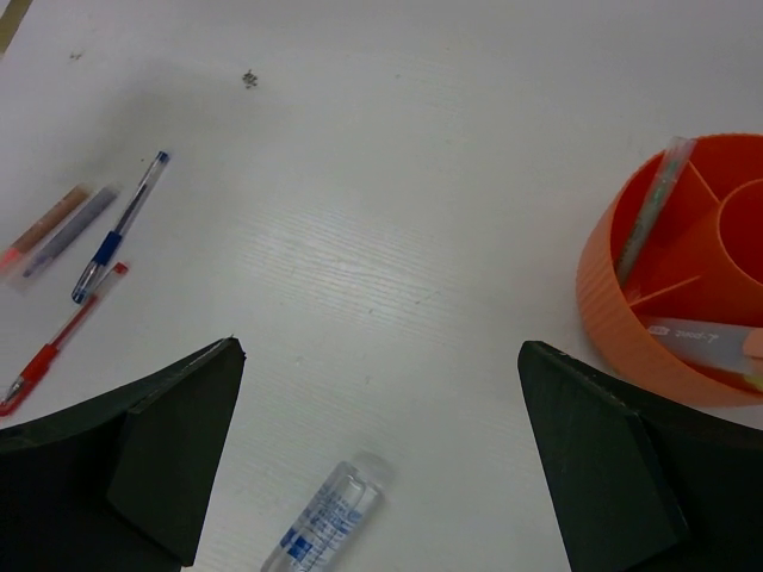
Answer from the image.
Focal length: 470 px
Q: How far past the fingertips, in the pointing direction, is the red pen at (32, 374)? Tell me briefly.
A: That'd be 0.100 m.
Q: please estimate depth for the blue pen at (91, 277)
Tell me briefly.
A: Close to 0.384 m.
Q: Left or right: where is the red pen at (32, 374) relative to the jaws? Tell me briefly.
A: Pretty sure it's left.
Q: How far must I translate sideways so my jaws align with the blue pen at (91, 277)? Tell me briefly.
A: Should be 0.237 m left.
